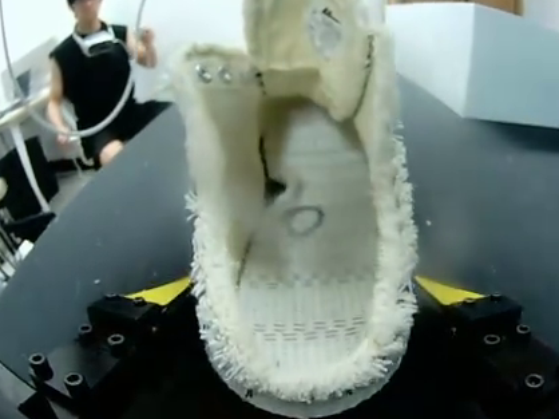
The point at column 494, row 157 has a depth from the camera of 19.8 cm.
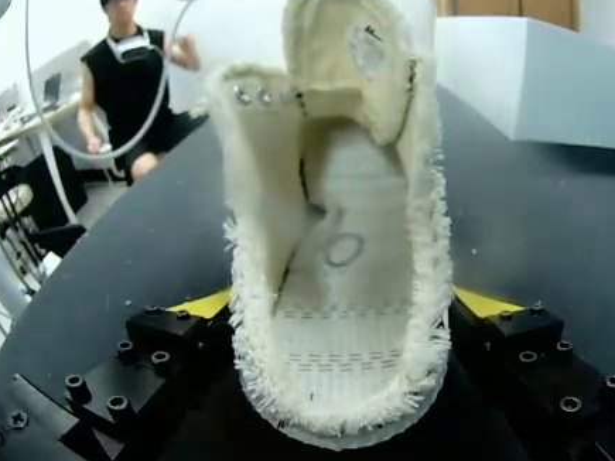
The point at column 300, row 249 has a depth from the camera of 14.2 cm.
